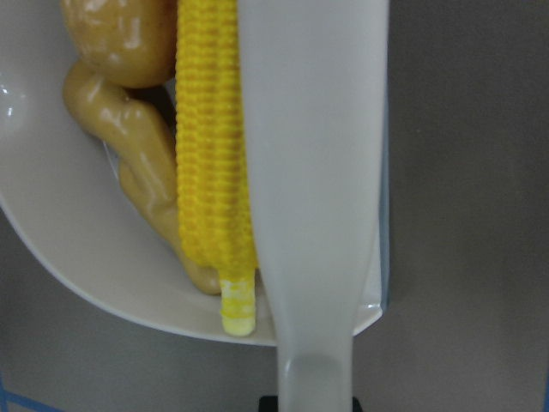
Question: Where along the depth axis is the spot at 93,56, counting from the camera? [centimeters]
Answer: About 16.7 centimeters.

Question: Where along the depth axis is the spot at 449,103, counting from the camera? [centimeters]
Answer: About 15.7 centimeters.

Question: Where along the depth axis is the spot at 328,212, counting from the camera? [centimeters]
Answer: About 10.1 centimeters.

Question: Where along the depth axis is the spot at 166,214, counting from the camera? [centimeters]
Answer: About 19.4 centimeters.

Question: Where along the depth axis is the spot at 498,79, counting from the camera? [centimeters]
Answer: About 14.9 centimeters.

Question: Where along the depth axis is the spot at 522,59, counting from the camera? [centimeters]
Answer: About 14.5 centimeters.

